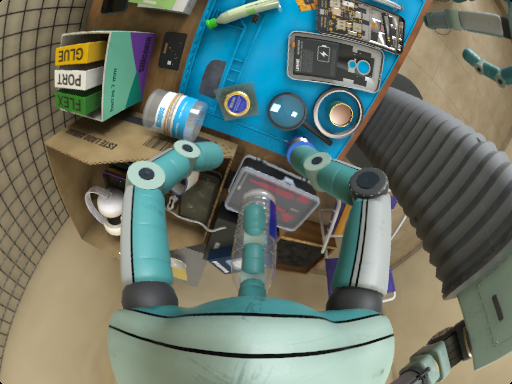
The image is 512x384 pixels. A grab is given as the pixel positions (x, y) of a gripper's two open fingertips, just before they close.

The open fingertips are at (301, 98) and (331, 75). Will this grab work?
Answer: No

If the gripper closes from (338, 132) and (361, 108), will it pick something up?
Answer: No

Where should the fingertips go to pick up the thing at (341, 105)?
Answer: [[327, 126], [350, 99]]

